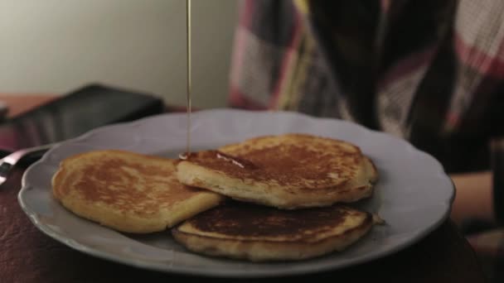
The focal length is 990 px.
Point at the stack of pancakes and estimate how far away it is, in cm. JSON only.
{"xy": [230, 196], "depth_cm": 57.7}
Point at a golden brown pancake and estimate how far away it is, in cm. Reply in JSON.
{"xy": [283, 170], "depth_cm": 61.9}
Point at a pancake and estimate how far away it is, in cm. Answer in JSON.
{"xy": [273, 232], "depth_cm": 53.4}
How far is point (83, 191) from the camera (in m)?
0.587
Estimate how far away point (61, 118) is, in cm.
76.4
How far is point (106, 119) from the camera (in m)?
0.761
